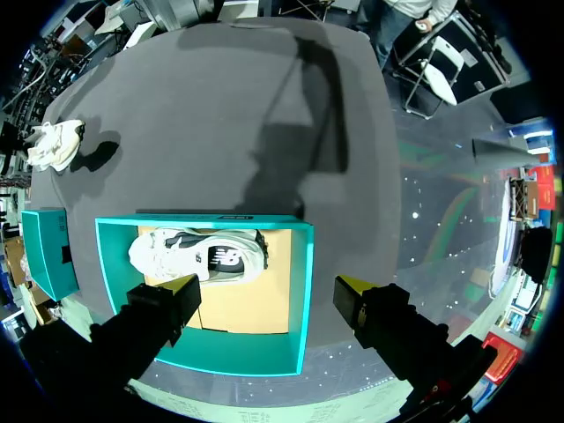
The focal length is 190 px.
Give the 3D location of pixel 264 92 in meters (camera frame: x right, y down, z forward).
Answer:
(-0.024, -0.266, 0.362)

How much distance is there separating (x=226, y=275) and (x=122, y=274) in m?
0.239

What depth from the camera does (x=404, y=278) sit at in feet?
3.971

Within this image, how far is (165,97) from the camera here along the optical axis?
0.344m

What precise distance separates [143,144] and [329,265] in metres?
0.523

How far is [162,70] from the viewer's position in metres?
0.336

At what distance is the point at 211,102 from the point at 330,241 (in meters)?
0.408

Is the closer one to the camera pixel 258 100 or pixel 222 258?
pixel 222 258

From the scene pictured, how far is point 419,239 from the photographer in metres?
1.209

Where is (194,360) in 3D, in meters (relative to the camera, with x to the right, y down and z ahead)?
(-0.165, 0.305, 0.260)

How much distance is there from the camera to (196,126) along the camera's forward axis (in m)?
0.356

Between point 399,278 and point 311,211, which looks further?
point 399,278

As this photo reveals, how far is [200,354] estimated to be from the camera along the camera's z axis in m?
0.282

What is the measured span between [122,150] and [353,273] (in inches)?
25.78

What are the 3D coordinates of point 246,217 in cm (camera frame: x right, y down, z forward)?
(-4.9, 1.1, 31.3)

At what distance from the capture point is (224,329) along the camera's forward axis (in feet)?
1.214

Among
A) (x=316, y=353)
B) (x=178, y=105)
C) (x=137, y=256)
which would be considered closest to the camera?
(x=137, y=256)

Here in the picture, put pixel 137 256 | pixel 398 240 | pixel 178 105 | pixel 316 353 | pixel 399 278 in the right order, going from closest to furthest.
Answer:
pixel 137 256 → pixel 178 105 → pixel 398 240 → pixel 316 353 → pixel 399 278

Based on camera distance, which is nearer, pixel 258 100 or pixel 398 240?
pixel 258 100

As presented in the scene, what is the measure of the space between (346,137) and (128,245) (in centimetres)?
54.7

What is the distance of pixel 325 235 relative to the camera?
0.385 metres

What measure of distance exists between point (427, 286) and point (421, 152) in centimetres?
126.2

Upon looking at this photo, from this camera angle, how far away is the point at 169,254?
277 millimetres
